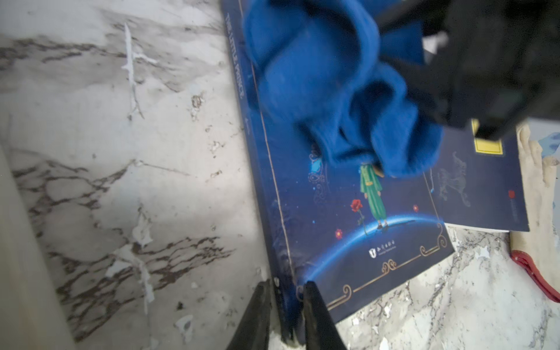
Prompt: Along the viewing direction, how far away is the surface at (362,145)?
Response: 4.6 inches

Prompt: I need to know: is the surface at (413,231) over 10 inches from the camera?
Response: No

Prompt: how far away is the surface at (318,213) from the camera in this shot
Response: 4.4 inches

Prompt: Of the surface at (96,105) and the surface at (227,62), which has the smaller depth?
Response: The surface at (96,105)

Prompt: Of the surface at (110,255) and the surface at (500,213), which one is farther from the camera?
Response: The surface at (500,213)

Prompt: Find the distance between the surface at (96,105) and the surface at (227,62).
Response: 2.7 inches

